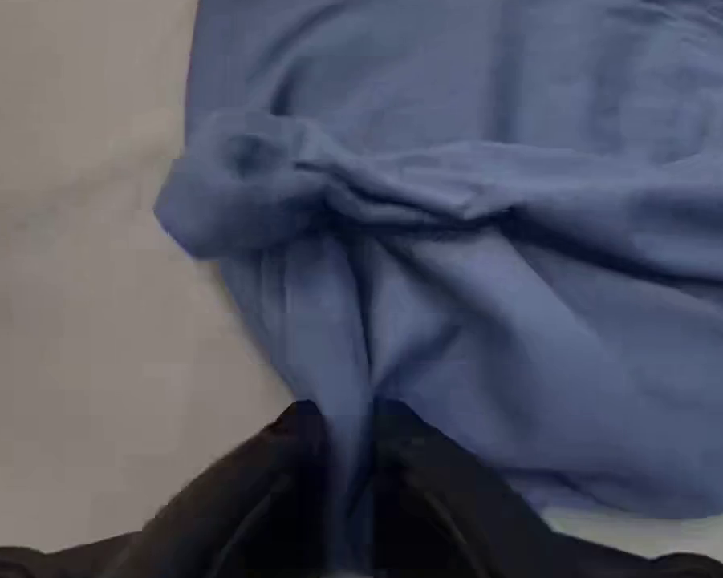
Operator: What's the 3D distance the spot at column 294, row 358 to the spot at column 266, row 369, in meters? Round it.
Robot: 0.01 m
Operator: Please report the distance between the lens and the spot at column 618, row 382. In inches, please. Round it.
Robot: Close to 5 in.
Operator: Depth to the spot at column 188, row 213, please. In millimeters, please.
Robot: It's roughly 131 mm from the lens.
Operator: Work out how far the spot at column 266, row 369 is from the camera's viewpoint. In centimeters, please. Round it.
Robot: Around 13 cm.
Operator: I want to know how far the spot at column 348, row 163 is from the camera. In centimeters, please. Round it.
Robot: Estimated at 13 cm.
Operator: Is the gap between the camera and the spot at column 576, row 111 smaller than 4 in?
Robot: No.
